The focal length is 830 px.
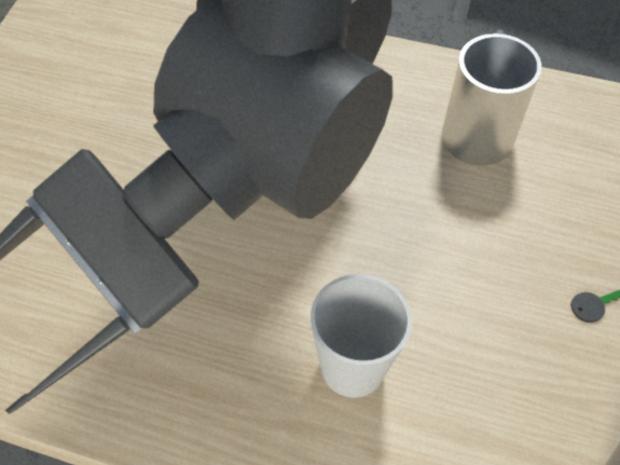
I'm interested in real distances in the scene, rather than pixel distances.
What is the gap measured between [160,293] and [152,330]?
6.04 inches

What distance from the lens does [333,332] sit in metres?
0.656

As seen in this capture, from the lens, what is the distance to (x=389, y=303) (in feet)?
2.023

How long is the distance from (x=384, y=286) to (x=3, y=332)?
1.046 ft

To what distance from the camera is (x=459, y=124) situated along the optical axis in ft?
2.451

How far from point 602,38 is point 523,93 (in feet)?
3.908

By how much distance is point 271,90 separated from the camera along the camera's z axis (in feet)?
1.620

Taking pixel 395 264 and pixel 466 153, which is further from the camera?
pixel 466 153

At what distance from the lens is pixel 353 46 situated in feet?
2.124

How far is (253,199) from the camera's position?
1.777ft

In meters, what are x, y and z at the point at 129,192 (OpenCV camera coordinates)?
(-0.117, -0.026, 0.530)

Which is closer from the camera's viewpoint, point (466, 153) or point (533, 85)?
point (533, 85)

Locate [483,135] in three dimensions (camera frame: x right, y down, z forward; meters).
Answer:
(0.153, -0.086, 0.741)

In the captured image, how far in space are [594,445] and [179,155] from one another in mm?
382

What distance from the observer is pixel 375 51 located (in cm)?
69.2

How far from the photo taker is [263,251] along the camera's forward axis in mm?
722
